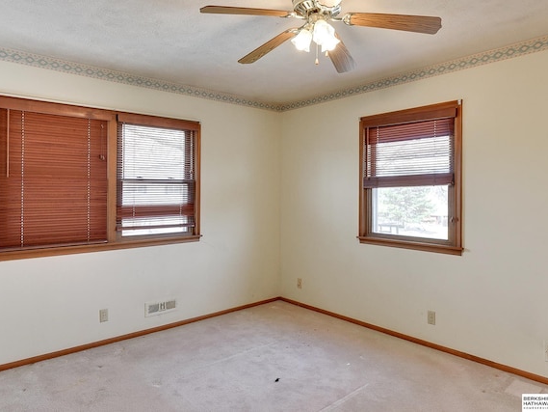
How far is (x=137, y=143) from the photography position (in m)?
3.67

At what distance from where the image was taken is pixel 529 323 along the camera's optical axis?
2748 mm

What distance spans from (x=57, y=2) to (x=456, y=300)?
3592mm

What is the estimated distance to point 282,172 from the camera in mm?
4831

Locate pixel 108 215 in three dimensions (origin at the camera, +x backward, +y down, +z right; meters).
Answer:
(-3.49, 0.09, -1.53)

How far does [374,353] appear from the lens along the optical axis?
10.5ft

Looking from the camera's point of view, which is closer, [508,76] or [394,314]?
[508,76]

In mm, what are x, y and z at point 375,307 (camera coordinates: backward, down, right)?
(-3768, 1029, 1029)

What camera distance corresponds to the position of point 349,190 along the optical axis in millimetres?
4008

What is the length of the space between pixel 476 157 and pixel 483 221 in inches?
20.6

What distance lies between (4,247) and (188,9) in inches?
91.2

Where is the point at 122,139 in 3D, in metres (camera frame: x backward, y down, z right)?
(-3.56, -0.63, -1.43)

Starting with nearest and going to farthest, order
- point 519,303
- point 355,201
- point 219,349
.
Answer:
1. point 519,303
2. point 219,349
3. point 355,201

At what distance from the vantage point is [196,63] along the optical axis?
3228 millimetres

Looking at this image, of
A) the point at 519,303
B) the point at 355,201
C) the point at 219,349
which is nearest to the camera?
the point at 519,303

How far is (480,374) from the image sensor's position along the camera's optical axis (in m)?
2.80

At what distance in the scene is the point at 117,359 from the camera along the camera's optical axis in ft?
10.3

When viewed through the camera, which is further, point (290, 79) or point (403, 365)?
point (290, 79)

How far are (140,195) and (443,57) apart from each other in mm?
3013

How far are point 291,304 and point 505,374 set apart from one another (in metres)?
2.43

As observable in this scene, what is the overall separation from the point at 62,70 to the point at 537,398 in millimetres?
4394

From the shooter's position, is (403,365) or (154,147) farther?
(154,147)

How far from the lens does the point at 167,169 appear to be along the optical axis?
389 cm
